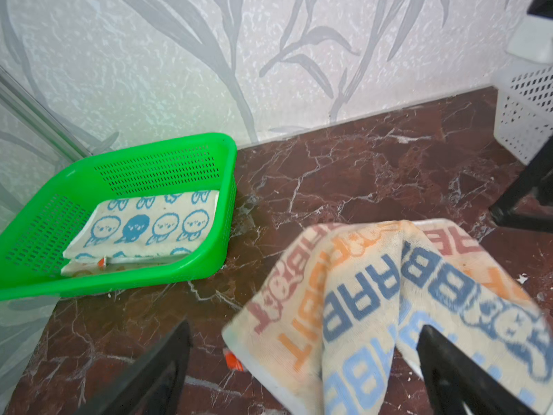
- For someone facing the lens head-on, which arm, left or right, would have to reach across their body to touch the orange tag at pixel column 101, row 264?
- left
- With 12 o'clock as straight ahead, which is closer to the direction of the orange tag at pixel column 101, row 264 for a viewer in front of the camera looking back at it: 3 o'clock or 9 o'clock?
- 3 o'clock
